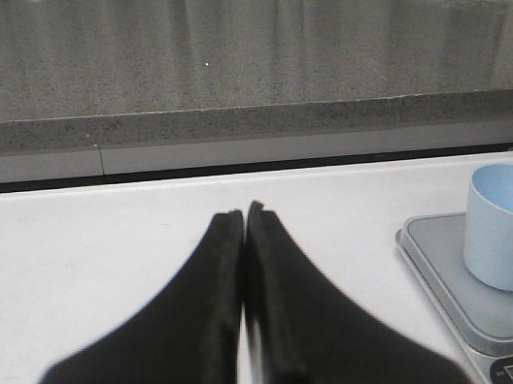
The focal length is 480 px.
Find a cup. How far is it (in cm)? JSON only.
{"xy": [509, 219], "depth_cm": 34.6}
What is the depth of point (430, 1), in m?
1.029
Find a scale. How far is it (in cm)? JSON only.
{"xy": [502, 329], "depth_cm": 35.5}
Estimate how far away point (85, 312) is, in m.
0.421
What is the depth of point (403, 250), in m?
0.458
